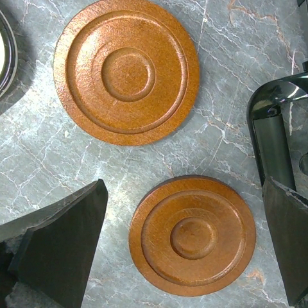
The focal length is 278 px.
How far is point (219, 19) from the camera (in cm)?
21.7
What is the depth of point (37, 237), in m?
0.080
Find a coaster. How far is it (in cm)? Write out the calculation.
Position in the image: (192, 235)
Opposite edges: (136, 208), (247, 263)
Size in the image = √((247 − 136)² + (263 − 208)²) = 124 px
Physical size ≈ 10.8 cm
Distance = focal length × physical size ÷ size in the image = 278 × 10.8 ÷ 124 = 24.2 cm
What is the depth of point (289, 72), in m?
0.227
